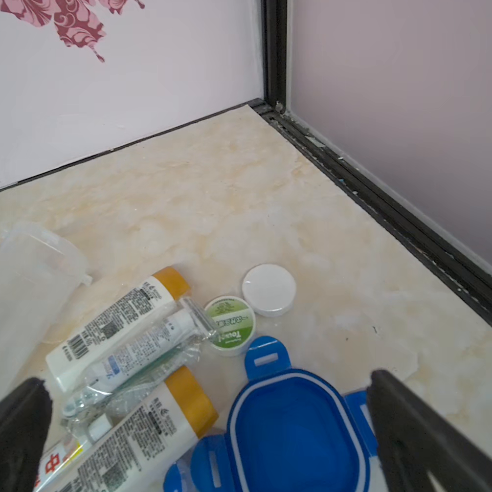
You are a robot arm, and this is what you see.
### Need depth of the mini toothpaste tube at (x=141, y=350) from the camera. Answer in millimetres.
about 244 millimetres

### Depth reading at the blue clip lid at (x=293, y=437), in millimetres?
about 214 millimetres

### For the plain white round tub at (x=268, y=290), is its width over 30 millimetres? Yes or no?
yes

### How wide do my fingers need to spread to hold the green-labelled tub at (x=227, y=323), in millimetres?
about 32 millimetres

